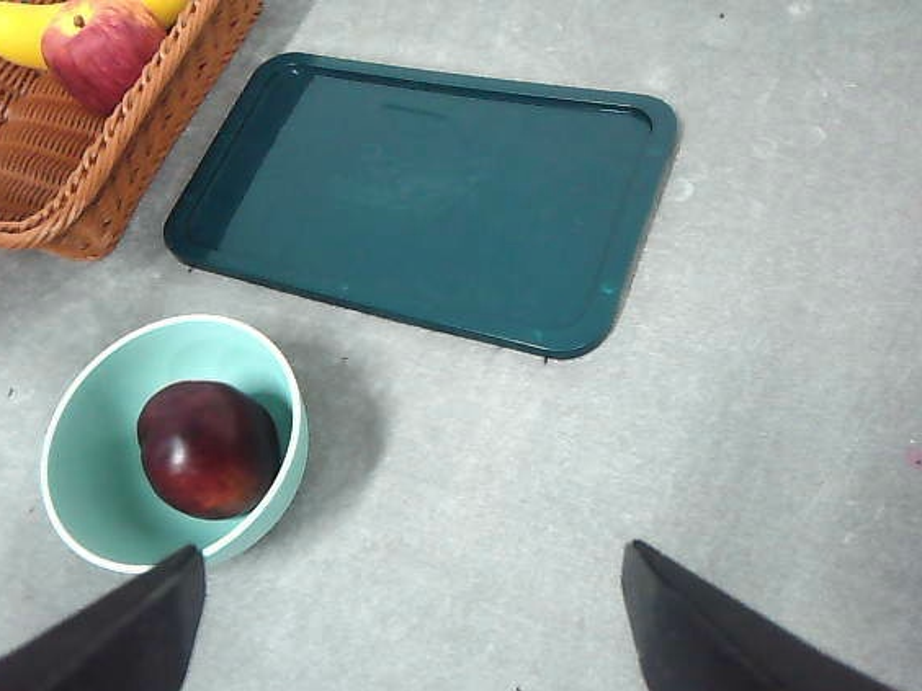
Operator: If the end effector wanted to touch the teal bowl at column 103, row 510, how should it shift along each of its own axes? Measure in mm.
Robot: 145 left, 105 down, 198 forward
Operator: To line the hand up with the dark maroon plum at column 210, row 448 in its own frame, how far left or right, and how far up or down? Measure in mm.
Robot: 88 left, 65 down
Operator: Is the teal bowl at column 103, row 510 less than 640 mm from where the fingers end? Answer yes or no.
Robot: Yes.
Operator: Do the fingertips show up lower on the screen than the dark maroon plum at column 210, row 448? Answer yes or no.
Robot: Yes.
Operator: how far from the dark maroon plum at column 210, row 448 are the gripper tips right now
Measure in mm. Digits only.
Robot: 211
